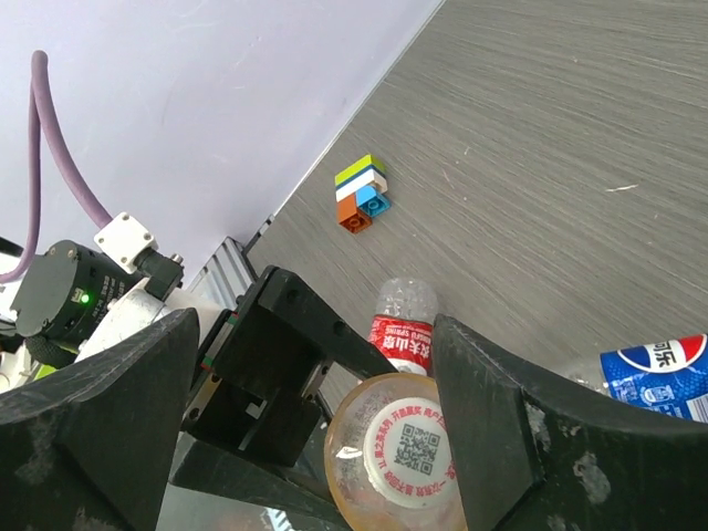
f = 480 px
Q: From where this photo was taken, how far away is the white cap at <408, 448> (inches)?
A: 5.4 inches.
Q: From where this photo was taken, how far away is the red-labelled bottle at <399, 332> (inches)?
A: 18.7 inches.
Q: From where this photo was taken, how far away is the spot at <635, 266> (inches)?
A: 16.4 inches.
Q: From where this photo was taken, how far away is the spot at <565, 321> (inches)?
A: 17.1 inches.
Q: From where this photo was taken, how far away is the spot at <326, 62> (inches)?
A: 30.9 inches.
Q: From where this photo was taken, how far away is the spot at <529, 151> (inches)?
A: 20.8 inches.
